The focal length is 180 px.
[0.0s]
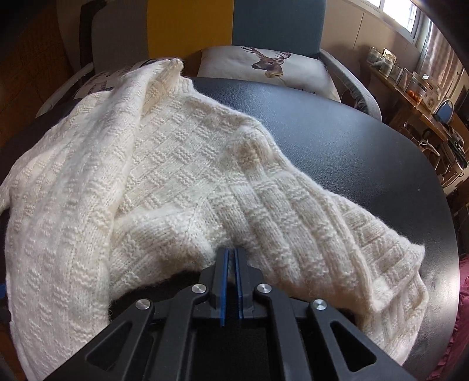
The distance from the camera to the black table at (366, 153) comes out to 19 cm.
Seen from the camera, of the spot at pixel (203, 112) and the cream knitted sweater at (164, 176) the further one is the spot at pixel (203, 112).
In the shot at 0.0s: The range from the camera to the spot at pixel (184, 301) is 6 cm.
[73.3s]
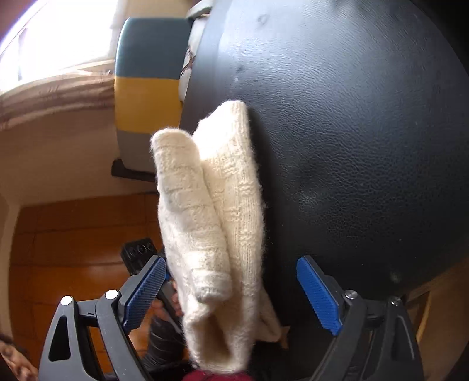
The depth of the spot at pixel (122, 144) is 109 cm.
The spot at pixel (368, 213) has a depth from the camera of 8 cm.
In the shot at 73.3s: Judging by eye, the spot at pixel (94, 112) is 94 cm from the camera.
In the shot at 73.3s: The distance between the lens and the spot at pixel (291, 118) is 13 cm.
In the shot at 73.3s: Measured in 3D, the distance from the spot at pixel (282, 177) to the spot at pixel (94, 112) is 150 cm.
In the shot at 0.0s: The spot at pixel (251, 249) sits 11 cm from the camera.
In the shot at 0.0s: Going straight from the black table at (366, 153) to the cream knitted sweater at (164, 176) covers 25 cm.
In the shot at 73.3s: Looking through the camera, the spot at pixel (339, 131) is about 9 cm away.
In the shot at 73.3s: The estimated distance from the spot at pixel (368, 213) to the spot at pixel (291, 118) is 10 cm.
